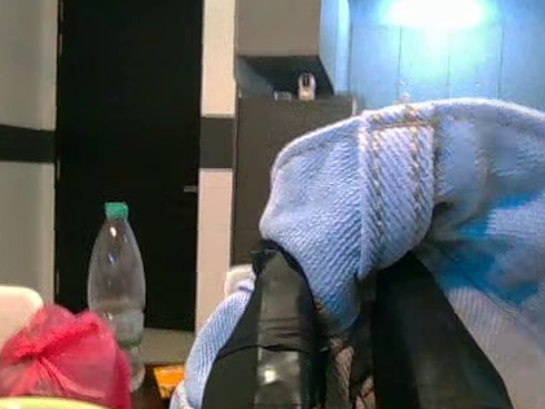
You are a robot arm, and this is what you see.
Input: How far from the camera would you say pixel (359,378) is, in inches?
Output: Roughly 3.9 inches.
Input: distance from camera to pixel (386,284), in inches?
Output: Depth: 3.1 inches.
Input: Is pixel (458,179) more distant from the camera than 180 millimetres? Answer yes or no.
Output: no
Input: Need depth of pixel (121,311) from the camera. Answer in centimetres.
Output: It's about 70.6 centimetres away.
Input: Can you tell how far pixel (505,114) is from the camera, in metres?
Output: Roughly 0.085 metres.
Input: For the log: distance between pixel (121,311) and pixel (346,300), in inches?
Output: Roughly 26.5 inches in a straight line.
